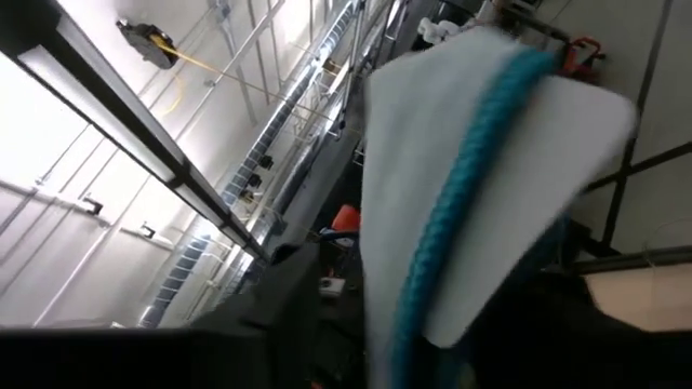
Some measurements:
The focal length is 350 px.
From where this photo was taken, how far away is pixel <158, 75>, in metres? Approximately 2.73 meters.
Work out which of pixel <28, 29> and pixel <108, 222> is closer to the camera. Pixel <28, 29>.
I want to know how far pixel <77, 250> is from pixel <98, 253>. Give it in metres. Approximately 0.15 meters.
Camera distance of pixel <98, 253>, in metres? Approximately 2.81 meters.
